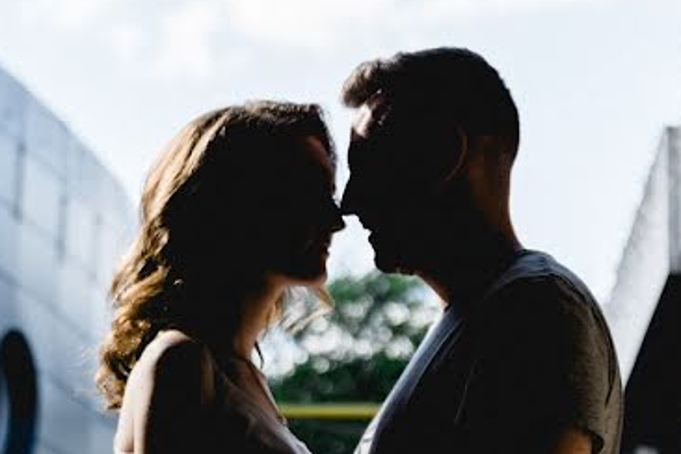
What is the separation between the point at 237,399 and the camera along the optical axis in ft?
11.0

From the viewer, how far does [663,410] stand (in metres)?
17.7

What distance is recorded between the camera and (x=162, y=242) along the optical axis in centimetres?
342

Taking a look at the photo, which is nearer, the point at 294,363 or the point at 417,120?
the point at 417,120

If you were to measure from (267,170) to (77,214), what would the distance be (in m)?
34.0

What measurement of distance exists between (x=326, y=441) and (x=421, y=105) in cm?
3894

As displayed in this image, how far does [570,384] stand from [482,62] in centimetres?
50

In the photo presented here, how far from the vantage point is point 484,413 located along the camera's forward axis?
9.53 feet

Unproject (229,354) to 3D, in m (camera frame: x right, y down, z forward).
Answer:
(-0.16, 0.18, 3.46)

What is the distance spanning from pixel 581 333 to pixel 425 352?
0.79 feet

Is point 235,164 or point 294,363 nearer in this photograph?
point 235,164

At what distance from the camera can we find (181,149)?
3415 millimetres

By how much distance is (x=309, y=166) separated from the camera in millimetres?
3393

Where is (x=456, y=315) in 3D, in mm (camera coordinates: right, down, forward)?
(147, 112, 3088)

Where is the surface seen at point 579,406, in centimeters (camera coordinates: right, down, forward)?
(28, 21, 290)

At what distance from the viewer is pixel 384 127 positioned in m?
3.08

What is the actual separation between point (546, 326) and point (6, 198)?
31422mm

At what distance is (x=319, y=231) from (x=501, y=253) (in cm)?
35

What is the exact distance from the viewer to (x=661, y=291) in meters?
13.8

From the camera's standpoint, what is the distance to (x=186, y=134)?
343 cm
